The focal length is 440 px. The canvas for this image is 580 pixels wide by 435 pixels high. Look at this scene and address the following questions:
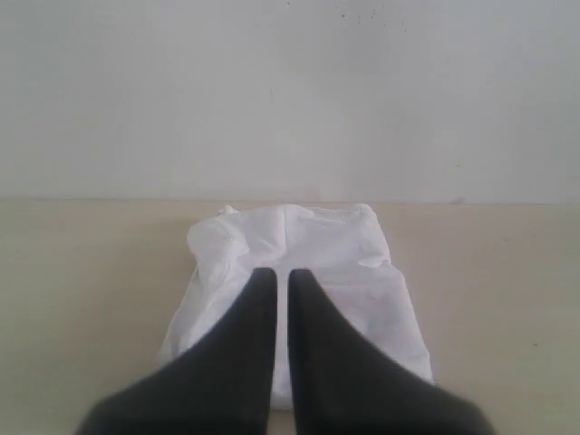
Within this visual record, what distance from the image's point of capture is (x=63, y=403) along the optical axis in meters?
0.369

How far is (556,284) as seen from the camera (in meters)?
0.541

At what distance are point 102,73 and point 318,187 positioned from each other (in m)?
0.360

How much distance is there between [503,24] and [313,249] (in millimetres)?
400

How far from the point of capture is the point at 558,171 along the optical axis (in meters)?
0.714

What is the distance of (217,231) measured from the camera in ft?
1.760

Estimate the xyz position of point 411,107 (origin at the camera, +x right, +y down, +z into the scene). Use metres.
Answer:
(0.182, -0.133, 0.661)

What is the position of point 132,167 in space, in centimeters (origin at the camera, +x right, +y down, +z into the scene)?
(-24.5, -4.7, 70.4)

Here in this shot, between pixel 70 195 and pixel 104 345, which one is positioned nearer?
pixel 104 345

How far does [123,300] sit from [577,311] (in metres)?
0.500

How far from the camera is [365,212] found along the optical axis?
1.983 ft

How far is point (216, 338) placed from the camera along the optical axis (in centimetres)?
8.2

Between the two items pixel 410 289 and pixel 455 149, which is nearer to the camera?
pixel 410 289

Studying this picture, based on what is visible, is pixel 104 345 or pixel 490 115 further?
pixel 490 115

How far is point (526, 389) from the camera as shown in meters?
0.393

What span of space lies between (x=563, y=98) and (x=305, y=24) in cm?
38.9

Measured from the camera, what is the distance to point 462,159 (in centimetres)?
70.2

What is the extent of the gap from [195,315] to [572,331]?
0.385m

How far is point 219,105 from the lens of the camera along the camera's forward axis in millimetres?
657

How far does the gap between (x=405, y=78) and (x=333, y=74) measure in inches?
4.04

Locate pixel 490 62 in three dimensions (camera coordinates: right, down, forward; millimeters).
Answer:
(283, -188, 630)
